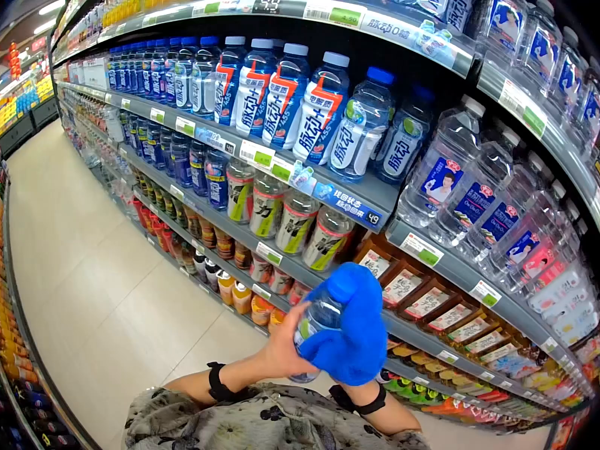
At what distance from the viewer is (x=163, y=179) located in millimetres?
749

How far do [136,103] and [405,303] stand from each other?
1.013m

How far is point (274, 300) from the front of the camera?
0.867 meters

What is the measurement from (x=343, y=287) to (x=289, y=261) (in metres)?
0.388

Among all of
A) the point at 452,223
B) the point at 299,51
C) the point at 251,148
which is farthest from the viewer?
the point at 251,148

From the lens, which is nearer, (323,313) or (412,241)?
(323,313)

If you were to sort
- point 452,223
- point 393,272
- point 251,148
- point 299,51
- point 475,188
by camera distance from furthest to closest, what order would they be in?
point 393,272 > point 251,148 > point 452,223 > point 299,51 > point 475,188

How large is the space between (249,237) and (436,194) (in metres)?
0.508

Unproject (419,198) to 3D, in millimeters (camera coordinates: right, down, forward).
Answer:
(195, -43, 337)

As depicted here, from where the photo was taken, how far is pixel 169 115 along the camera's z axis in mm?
495

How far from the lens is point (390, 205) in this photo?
391 millimetres

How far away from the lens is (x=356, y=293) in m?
0.251

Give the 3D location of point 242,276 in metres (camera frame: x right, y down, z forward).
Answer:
(-0.234, 0.210, 0.904)

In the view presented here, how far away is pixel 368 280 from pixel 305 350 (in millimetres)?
116

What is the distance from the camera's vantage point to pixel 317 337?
24.7cm

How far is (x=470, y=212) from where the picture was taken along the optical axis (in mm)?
294

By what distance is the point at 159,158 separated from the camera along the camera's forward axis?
706 millimetres

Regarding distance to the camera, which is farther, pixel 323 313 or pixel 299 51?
pixel 299 51

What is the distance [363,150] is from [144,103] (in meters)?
0.657

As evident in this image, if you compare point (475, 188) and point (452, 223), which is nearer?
point (475, 188)

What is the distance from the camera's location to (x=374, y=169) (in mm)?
446

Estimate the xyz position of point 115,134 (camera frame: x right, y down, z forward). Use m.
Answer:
(-0.888, -0.454, 0.786)

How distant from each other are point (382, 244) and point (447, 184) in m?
0.211
